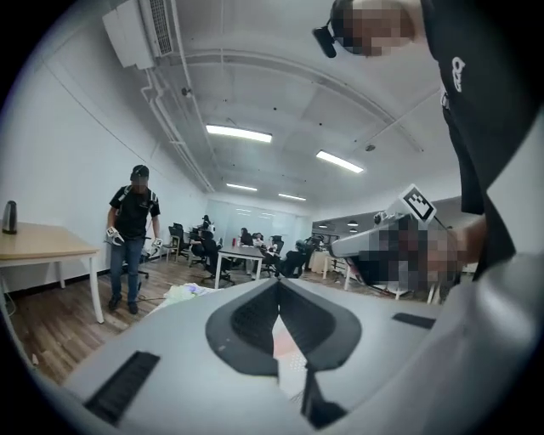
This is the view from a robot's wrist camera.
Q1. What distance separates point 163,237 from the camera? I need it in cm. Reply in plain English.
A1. The camera is separated from point 163,237 by 283.4cm.

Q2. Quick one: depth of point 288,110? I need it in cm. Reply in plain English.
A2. The distance between the lens and point 288,110 is 222.4cm.

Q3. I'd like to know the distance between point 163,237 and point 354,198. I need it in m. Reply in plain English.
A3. As the crow flies, point 163,237 to point 354,198 is 6.044m.

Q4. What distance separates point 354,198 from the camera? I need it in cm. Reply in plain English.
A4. Point 354,198 appears at a camera distance of 402.0cm.

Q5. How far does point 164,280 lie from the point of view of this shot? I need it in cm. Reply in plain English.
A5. In camera coordinates, point 164,280 has a depth of 176.6cm.

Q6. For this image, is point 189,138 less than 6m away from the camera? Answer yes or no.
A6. yes

